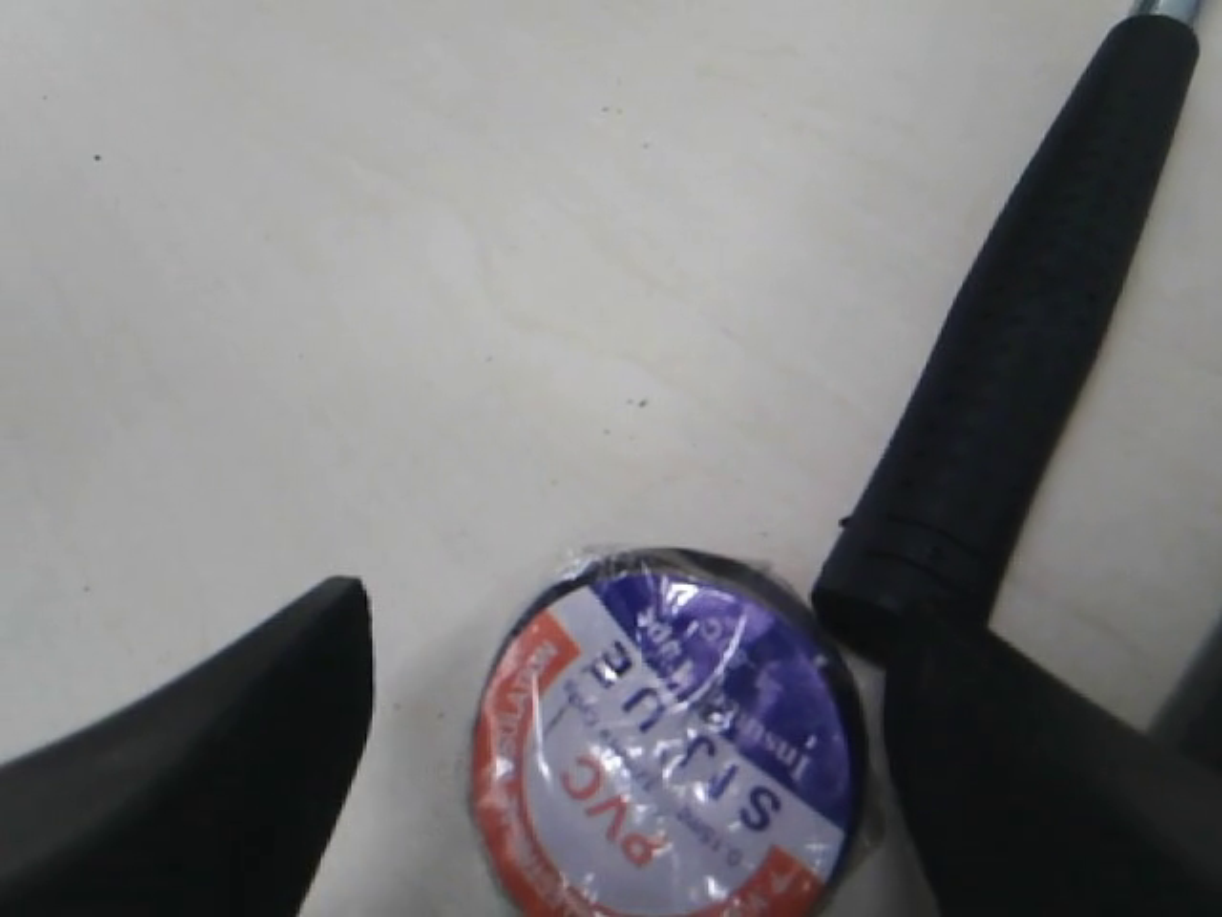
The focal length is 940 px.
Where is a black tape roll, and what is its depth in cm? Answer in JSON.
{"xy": [669, 755], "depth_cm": 11.0}
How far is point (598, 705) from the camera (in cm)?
11.3
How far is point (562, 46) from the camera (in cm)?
20.4
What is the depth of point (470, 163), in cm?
19.2
